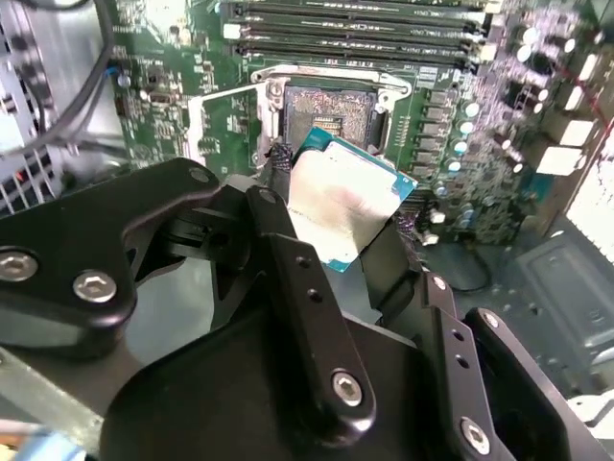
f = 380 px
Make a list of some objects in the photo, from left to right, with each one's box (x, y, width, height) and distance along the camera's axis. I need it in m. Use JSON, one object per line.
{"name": "black cable", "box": [0, 0, 113, 158], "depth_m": 0.209}
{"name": "black cable", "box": [16, 72, 31, 62], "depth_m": 0.272}
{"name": "black cable", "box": [75, 140, 55, 18], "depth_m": 0.292}
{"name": "green computer motherboard", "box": [114, 0, 486, 244], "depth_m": 0.248}
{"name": "metal CPU socket", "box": [282, 86, 95, 64], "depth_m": 0.251}
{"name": "black cable", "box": [450, 242, 43, 53], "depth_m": 0.275}

